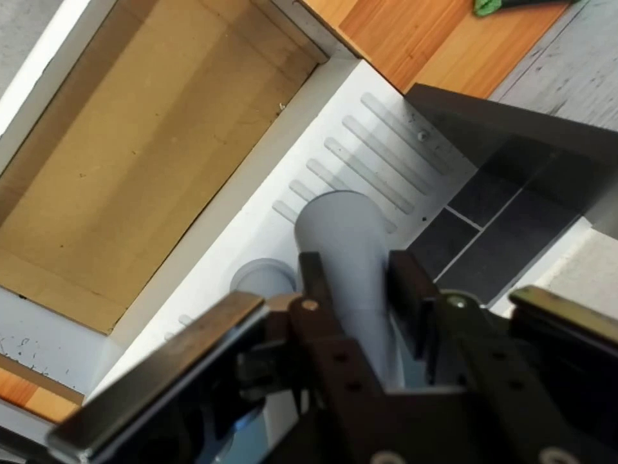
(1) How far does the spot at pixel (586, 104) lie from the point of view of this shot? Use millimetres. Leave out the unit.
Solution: 249
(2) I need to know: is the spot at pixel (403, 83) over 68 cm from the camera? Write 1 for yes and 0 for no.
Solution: 0
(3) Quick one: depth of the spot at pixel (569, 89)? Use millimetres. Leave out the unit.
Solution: 265
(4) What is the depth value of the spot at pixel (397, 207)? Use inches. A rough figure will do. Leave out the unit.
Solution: 13
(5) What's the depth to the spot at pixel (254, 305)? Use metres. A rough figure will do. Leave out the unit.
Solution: 0.12
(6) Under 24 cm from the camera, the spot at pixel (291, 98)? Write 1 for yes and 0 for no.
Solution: 0
